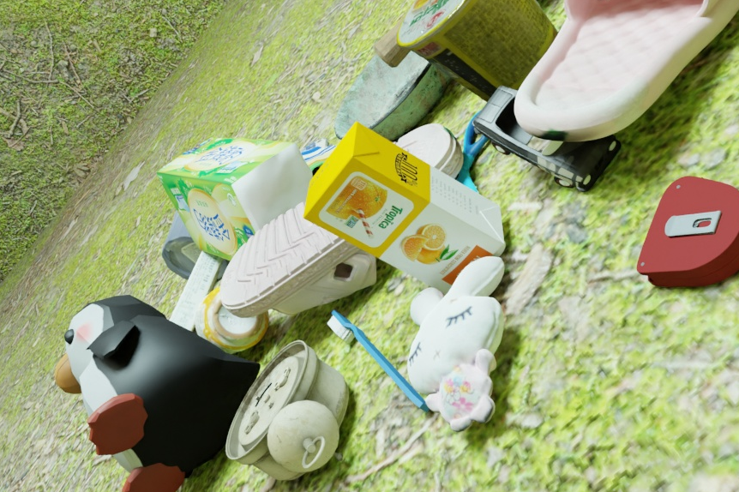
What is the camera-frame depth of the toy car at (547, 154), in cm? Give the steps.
Edge pixels: (478, 112), (604, 170)
Physical span parallel to the image plane ≈ 8.8 cm
Span in pixels = √((604 − 478)² + (170 − 112)²) = 139 px
Focal length ≈ 790 px
Depth = focal length × physical span ÷ span in pixels = 790 × 8.8 ÷ 139 = 50.0 cm
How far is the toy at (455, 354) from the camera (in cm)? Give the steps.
Edge pixels: (475, 259), (464, 429)
Physical span parallel to the image plane ≈ 10.1 cm
Span in pixels = √((475 − 464)² + (429 − 259)²) = 170 px
Depth = focal length × physical span ÷ span in pixels = 790 × 10.1 ÷ 170 = 46.9 cm
